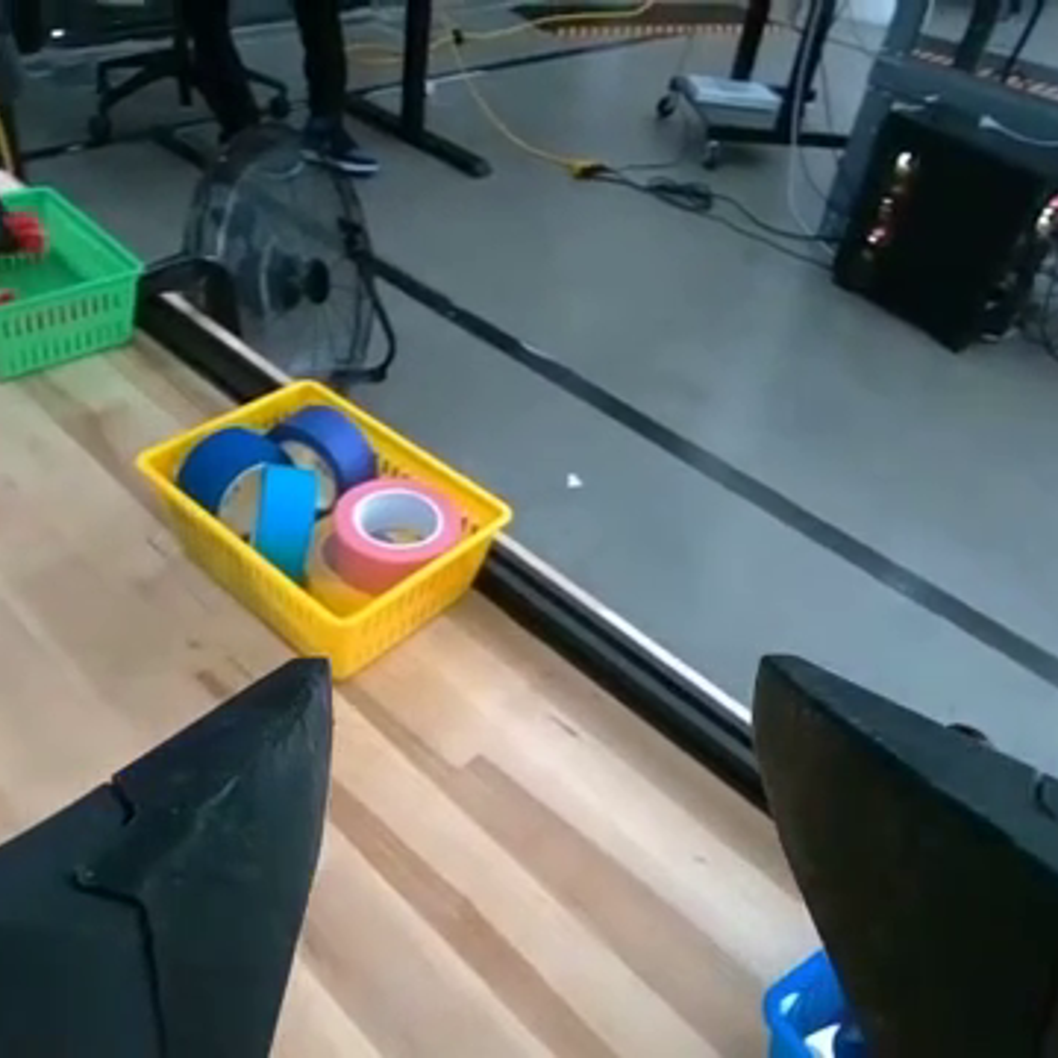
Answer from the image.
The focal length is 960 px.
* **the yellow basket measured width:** 15.2cm
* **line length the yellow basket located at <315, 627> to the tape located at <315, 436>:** 11.4cm
